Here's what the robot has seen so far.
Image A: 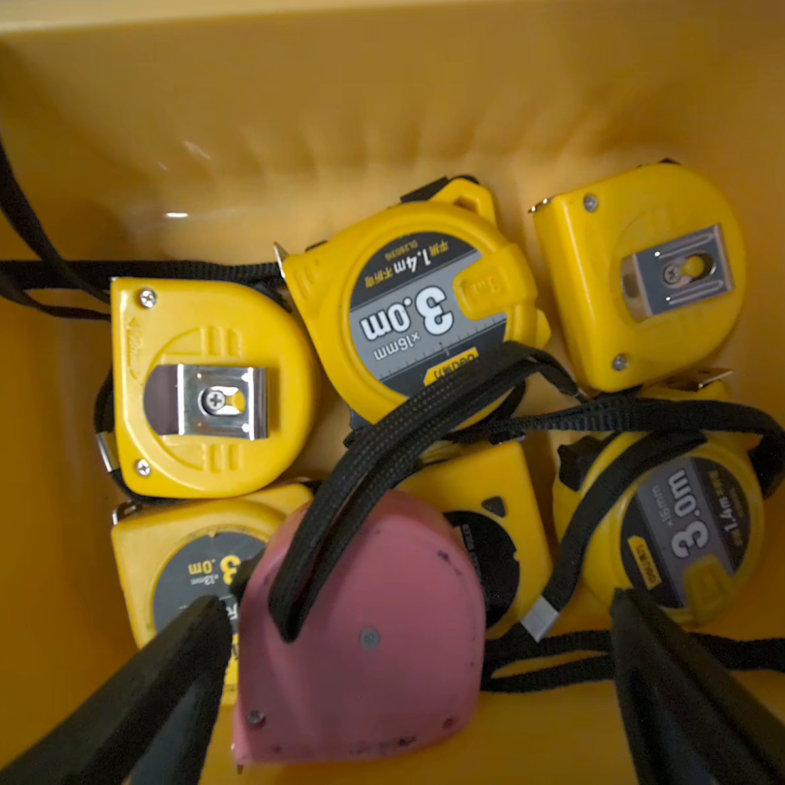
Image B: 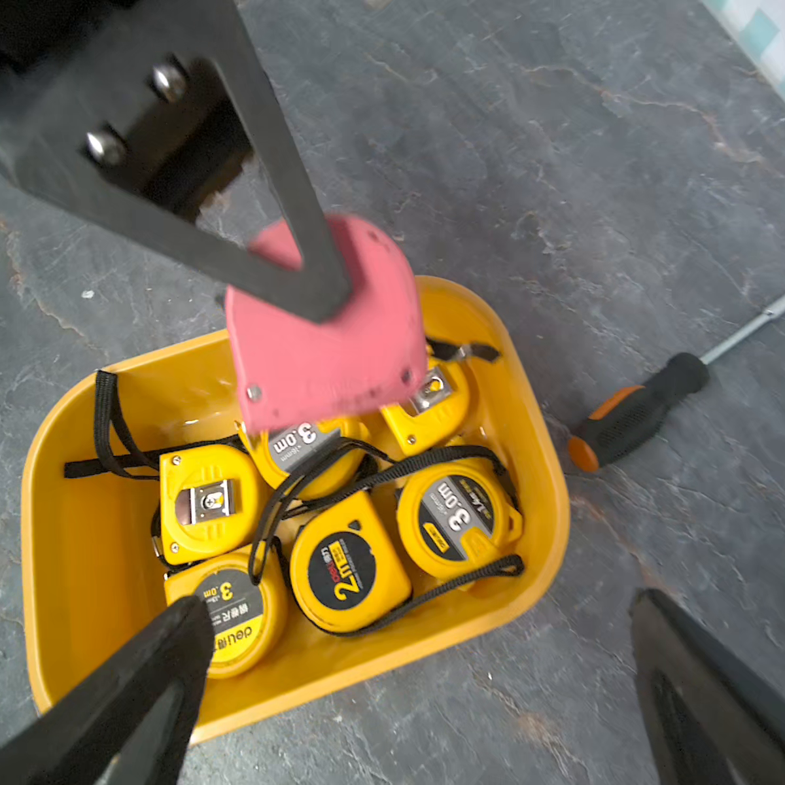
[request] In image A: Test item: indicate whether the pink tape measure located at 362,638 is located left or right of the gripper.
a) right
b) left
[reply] b)
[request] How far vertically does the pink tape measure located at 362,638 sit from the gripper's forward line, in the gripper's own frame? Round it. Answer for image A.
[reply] 1 cm down
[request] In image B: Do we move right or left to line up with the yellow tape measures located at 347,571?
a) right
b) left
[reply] b)
